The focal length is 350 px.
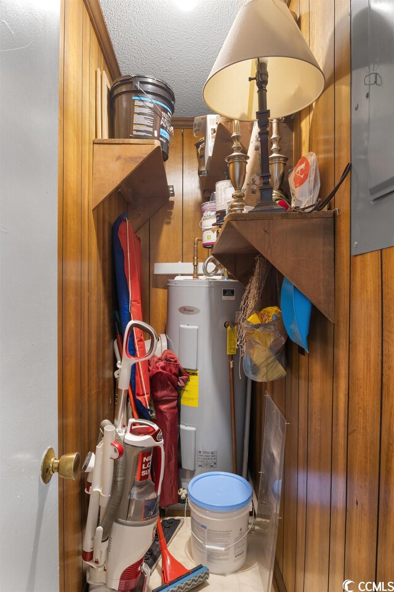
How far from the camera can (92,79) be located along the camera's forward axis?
55.9 inches

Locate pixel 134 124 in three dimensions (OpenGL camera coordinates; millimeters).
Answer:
(-281, 770, -1551)

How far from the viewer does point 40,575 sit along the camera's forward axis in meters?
0.58

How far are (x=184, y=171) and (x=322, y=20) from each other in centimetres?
145

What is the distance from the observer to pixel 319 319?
0.95 m

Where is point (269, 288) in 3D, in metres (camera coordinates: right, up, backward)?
(0.28, 0.03, -1.33)

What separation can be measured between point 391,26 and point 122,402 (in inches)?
55.7

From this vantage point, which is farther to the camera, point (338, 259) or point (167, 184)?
point (167, 184)

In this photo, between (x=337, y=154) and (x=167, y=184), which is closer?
(x=337, y=154)

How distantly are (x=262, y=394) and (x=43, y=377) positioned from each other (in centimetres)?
145

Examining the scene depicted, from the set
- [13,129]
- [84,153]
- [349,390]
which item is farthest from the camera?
[84,153]

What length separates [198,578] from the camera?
1.37 meters

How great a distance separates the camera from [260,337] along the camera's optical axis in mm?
1158

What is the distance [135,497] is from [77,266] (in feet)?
2.86

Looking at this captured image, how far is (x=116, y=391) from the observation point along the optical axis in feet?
6.59

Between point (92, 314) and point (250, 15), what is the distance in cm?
115

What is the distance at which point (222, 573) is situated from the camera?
1470mm

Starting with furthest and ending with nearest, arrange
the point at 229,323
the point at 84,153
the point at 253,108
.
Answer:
the point at 229,323 > the point at 84,153 > the point at 253,108

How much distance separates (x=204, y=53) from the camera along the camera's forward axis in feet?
5.49

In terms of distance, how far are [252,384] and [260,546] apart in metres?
0.82

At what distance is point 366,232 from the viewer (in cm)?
69

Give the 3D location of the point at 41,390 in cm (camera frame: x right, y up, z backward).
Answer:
(-26, -16, -59)

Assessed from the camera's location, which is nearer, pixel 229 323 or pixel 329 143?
pixel 329 143
